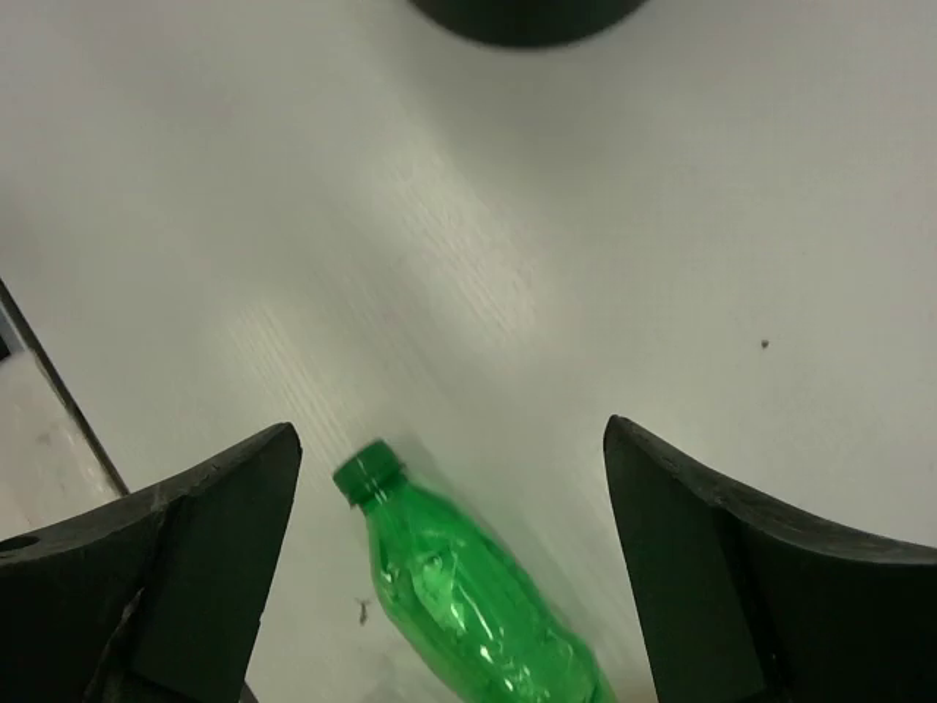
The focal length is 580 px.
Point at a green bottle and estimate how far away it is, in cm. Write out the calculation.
Pixel: (469, 601)
Edge pixels: (408, 641), (512, 555)
Size in the image = √((512 − 408)² + (641 − 555)²) = 135 px
Real size ≈ 5.8 cm
Depth = focal length × real size / size in the image = 580 × 5.8 / 135 = 24.9 cm
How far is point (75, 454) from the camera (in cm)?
30.6
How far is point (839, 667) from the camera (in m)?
0.058
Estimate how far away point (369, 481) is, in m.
0.262
